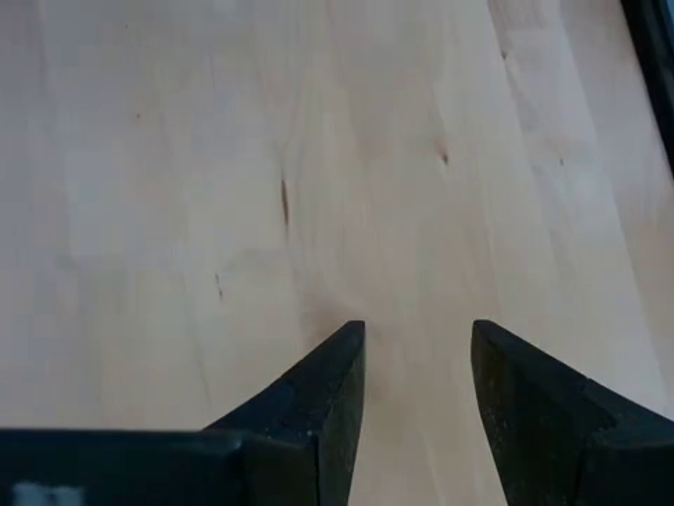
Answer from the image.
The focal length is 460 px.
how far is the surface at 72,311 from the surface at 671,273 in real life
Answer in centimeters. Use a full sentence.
The estimated distance from the surface at 72,311 to the surface at 671,273 is 30.6 cm.
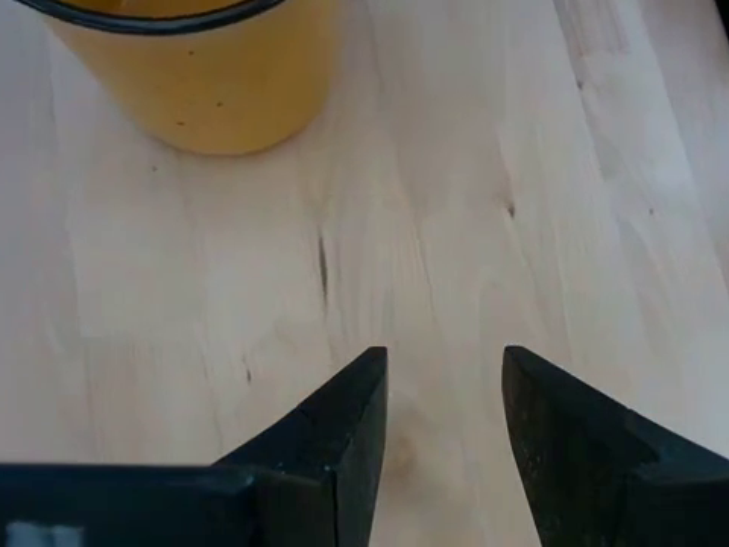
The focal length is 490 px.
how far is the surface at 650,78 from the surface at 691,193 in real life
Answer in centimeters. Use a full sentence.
The estimated distance from the surface at 650,78 to the surface at 691,193 is 6.2 cm.
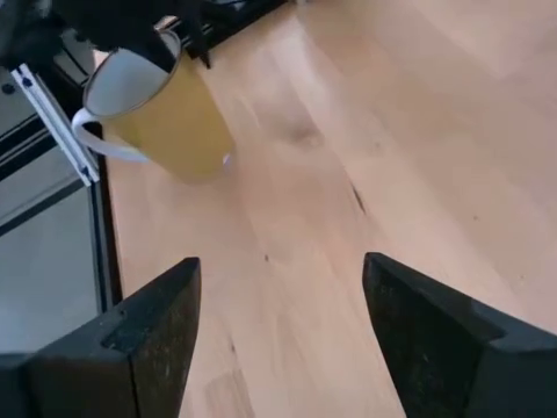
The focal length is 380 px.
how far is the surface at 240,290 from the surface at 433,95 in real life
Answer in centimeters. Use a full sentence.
The estimated distance from the surface at 240,290 to the surface at 433,95 is 23.0 cm.
